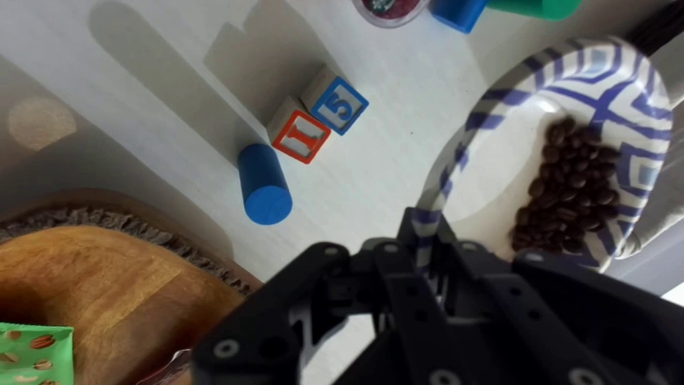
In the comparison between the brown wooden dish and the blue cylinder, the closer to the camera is the blue cylinder.
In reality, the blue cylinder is 27 mm wide.
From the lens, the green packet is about 273 mm away.
